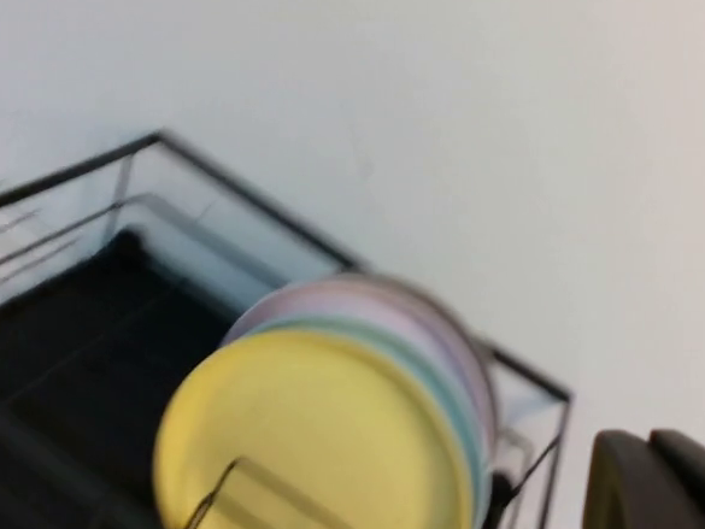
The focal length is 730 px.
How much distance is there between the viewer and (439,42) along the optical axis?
1.698ft

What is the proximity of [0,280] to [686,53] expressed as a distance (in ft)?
1.779

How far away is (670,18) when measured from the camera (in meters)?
0.461

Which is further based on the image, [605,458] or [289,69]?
[289,69]

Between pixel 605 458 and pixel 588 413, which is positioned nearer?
pixel 605 458

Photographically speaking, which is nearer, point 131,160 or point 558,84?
point 558,84

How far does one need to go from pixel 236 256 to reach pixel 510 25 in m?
0.293

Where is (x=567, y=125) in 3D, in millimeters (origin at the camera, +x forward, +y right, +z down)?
(507, 147, -95)

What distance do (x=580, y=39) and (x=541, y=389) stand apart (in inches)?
10.52

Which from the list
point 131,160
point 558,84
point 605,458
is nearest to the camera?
point 605,458

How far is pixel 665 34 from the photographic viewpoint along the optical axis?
466 millimetres

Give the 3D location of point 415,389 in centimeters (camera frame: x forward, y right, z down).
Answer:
(38.1, 3.3, 6.6)

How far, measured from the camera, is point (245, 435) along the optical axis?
42.1 cm

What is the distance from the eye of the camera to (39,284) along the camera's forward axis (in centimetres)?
58.3

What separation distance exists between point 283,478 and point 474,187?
0.840 feet

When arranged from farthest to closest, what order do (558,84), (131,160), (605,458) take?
(131,160) > (558,84) > (605,458)

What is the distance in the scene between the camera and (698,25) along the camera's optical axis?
45.7cm

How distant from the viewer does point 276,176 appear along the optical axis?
1.963 feet

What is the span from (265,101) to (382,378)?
0.283 metres

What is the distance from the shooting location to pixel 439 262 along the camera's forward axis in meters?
0.574

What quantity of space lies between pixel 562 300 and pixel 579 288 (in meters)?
0.016

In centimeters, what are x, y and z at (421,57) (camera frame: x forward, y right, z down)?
(52.6, 4.9, -14.8)

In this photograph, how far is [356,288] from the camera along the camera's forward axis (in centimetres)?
44.2
